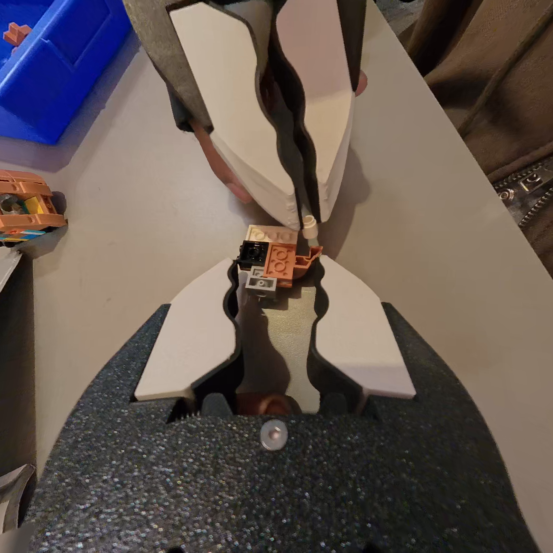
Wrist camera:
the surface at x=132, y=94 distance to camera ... 22.1 cm
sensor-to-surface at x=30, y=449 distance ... 14.0 cm
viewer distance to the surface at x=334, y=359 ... 7.0 cm
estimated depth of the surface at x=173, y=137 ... 20.0 cm
